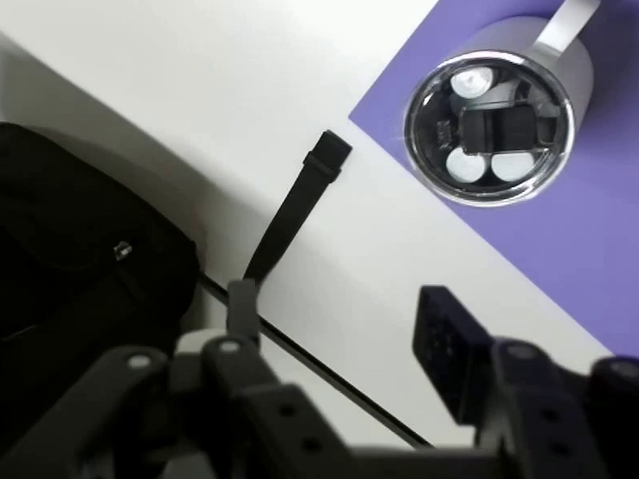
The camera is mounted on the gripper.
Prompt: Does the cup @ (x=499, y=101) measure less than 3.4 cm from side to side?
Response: No.

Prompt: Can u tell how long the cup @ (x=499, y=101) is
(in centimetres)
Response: Approximately 11.6 cm.

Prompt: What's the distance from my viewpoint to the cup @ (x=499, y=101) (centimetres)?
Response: Approximately 30.7 cm.

